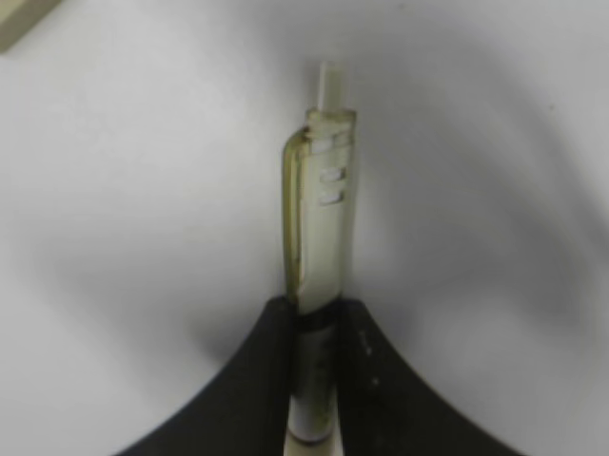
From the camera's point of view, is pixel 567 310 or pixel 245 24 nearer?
pixel 245 24

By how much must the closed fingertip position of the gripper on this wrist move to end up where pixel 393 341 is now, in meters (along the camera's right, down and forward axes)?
(0.020, -0.002, 0.000)

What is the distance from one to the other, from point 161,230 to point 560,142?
92mm

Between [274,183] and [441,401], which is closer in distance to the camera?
[441,401]

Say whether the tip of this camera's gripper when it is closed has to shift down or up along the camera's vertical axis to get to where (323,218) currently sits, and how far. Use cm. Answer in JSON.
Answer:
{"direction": "up", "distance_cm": 3.4}

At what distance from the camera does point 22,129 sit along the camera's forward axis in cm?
10.2

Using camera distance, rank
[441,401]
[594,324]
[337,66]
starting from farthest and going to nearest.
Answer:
[594,324] → [337,66] → [441,401]

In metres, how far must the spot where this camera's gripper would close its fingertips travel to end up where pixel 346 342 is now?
0.02

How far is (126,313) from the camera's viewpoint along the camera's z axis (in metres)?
0.12

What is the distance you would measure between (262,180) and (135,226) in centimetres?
3.2

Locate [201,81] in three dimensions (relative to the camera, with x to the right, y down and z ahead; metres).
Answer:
(-0.022, -0.027, 0.098)

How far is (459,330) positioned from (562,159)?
0.157 feet

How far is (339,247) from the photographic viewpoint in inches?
4.17

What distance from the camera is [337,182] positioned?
0.10 m

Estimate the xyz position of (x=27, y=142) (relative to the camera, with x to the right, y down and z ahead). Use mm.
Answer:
(-61, -15, 103)

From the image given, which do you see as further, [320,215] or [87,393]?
[87,393]

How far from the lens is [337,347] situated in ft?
0.36

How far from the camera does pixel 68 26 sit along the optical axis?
9.5 cm

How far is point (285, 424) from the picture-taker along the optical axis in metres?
0.10

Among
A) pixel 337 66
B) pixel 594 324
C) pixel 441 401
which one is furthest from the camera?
pixel 594 324

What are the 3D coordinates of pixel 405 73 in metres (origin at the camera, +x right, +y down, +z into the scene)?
(0.021, -0.029, 0.098)

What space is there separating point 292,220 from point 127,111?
0.139ft

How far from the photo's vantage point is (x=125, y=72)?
0.322 ft

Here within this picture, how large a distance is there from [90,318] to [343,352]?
0.211 feet

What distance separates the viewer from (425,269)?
0.371 ft

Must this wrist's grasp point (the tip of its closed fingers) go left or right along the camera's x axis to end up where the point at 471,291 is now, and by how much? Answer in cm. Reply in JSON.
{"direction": "right", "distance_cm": 3.8}

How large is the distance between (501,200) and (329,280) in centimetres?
4.3
